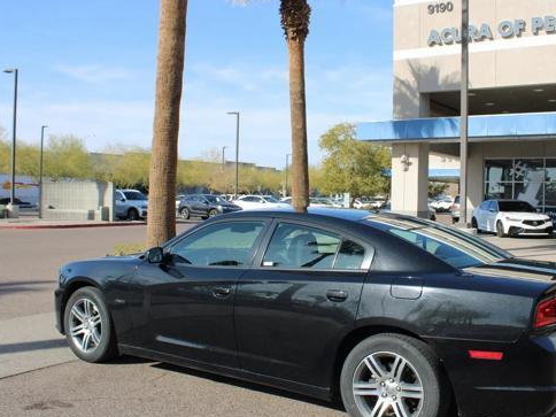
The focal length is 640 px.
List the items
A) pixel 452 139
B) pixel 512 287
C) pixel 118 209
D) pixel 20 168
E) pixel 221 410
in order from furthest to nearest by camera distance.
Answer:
pixel 20 168 > pixel 118 209 > pixel 452 139 > pixel 221 410 > pixel 512 287

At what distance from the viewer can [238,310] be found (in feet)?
16.0

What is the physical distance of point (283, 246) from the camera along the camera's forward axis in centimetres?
497

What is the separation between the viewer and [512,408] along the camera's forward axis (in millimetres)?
3893

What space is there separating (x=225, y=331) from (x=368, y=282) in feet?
4.17

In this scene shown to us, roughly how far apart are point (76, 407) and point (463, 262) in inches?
122

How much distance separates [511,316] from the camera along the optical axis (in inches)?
152

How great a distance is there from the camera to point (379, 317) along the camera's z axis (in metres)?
4.21

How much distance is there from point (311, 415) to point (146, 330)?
5.39 feet

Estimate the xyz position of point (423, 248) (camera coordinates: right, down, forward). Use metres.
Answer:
(1.02, 0.28, 4.48)

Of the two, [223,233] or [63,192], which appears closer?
[223,233]

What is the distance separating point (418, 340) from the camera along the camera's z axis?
4.14 m

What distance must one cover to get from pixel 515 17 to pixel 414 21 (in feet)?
12.5

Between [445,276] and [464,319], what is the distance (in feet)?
1.12

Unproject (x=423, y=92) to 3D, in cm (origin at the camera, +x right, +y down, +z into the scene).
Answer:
(551, -440, 2412)

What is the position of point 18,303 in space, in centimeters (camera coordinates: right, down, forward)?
(-370, 136, 938)

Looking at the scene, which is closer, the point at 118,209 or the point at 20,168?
the point at 118,209

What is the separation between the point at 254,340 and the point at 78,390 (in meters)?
1.64

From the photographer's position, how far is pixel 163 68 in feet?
34.3

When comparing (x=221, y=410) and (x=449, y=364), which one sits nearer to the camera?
(x=449, y=364)

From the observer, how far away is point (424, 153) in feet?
79.7

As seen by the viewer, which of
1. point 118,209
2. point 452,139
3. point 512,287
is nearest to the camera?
point 512,287

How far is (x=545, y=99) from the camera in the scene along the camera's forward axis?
26049 mm
